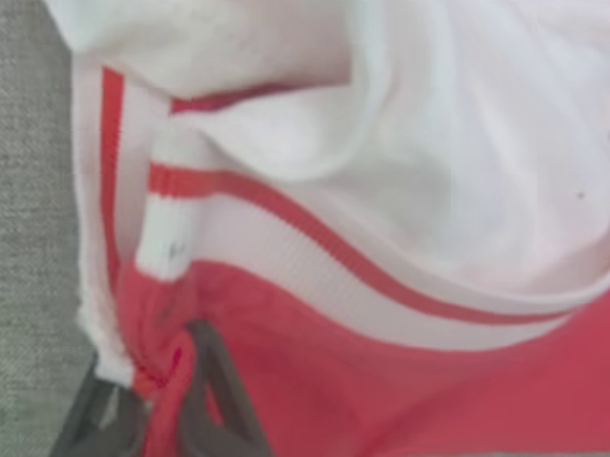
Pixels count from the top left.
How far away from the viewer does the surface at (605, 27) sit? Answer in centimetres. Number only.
15.4
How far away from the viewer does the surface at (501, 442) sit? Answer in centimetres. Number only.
15.9
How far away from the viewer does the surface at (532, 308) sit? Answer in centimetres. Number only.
11.5
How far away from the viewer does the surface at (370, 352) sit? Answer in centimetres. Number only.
11.9
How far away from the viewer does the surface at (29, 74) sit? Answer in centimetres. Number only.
13.2
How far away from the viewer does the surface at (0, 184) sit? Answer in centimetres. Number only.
12.5
